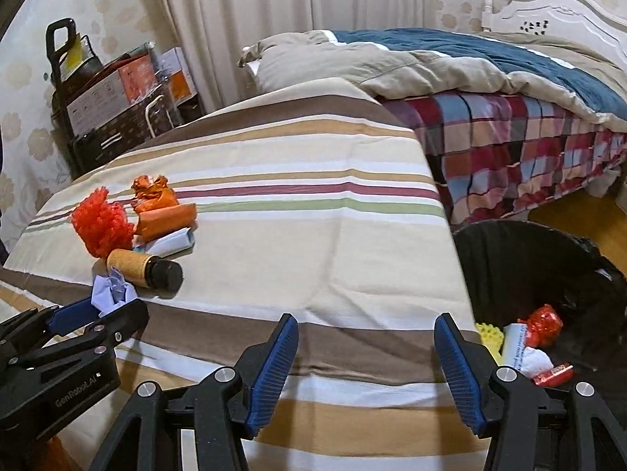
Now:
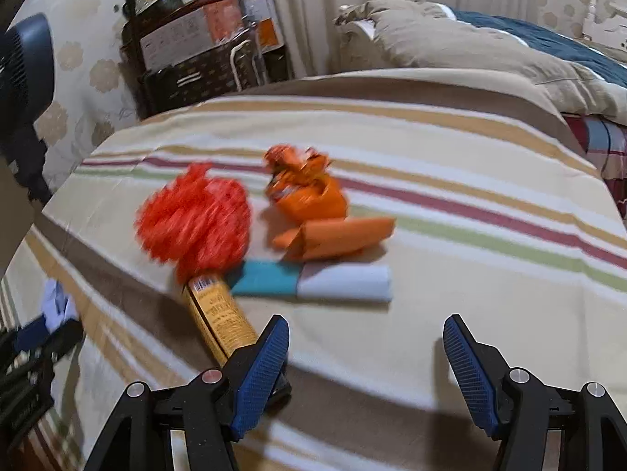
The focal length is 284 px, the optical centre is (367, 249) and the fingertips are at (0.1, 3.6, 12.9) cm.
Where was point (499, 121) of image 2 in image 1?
[310, 120]
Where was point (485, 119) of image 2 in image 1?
[299, 122]
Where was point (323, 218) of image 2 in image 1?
[153, 209]
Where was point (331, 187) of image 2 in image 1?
[165, 194]
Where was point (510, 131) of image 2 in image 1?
[319, 125]
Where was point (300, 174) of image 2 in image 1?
[149, 190]
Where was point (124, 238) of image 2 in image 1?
[62, 261]
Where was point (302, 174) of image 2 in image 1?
[150, 190]
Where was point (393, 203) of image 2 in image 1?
[216, 198]
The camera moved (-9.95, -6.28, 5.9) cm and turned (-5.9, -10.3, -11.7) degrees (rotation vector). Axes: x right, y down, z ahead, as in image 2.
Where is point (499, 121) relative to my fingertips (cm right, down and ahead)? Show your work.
Match in image 1: (310, 120)
Lens distortion: too large to triangulate
Depth: about 22.3 cm
Right of the camera: about 12.3 cm
Down from the camera: about -11.8 cm
Offset = (right, down, depth) - fingertips = (12.3, -11.8, 22.3) - (0.1, 3.6, 12.9) = (12.2, -15.4, 9.4) cm
Between the fingers? no
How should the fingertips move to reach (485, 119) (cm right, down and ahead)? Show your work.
Match in image 1: (299, 122)
Lens distortion: too large to triangulate
Depth: about 22.6 cm
Right of the camera: about 10.9 cm
Down from the camera: about -11.9 cm
Offset = (right, down, depth) - fingertips = (10.9, -11.9, 22.6) - (0.1, 3.6, 12.9) = (10.8, -15.5, 9.7) cm
Between the fingers? no
